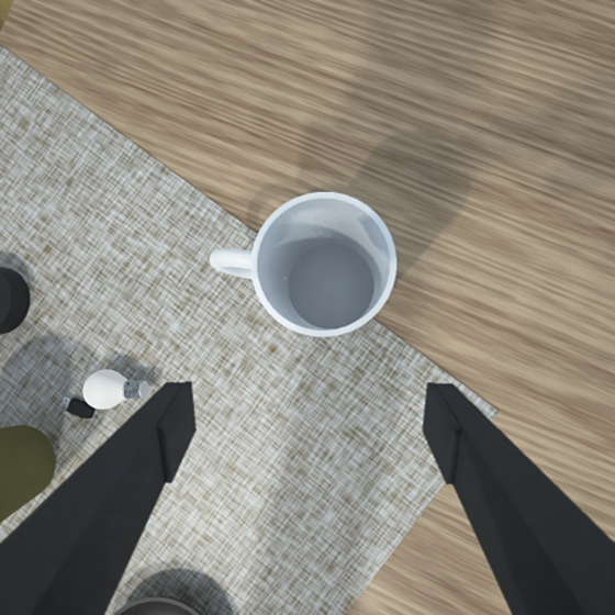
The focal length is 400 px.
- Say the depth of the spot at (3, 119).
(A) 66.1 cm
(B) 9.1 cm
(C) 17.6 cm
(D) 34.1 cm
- D
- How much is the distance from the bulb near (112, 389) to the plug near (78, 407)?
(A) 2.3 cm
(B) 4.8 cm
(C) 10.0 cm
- B
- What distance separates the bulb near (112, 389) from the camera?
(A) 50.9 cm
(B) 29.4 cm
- B
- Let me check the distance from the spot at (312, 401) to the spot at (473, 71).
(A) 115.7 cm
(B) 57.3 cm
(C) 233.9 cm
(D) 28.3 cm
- D
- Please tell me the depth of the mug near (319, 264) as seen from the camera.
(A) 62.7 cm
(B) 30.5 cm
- B
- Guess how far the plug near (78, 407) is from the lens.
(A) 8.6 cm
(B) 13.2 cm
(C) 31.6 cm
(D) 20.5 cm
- C
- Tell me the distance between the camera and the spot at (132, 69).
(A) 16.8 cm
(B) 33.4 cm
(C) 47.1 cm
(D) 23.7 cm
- B
